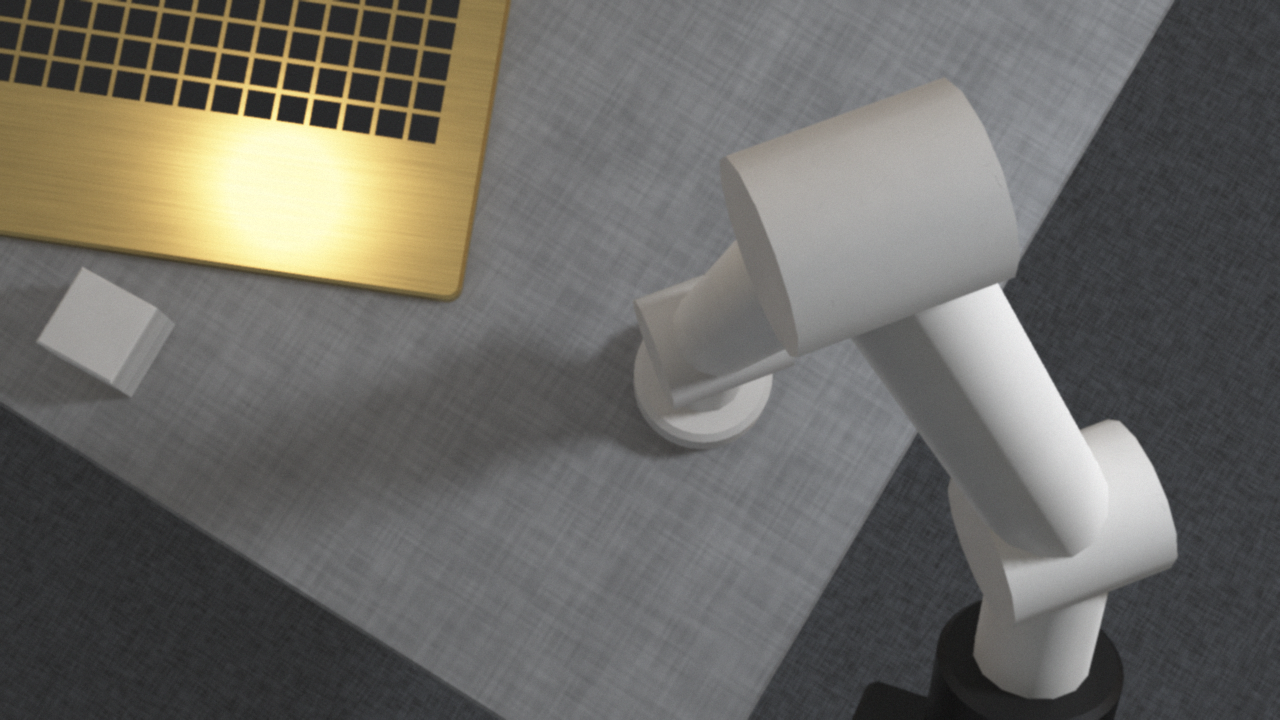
Prompt: depth from camera for the surface at [22, 444]
Response: roughly 180 centimetres

Prompt: Where along the depth axis is the surface at [185, 415], counting from the camera?
Response: roughly 110 centimetres

Prompt: Quick one: depth of the block near [106, 332]?
Response: roughly 106 centimetres

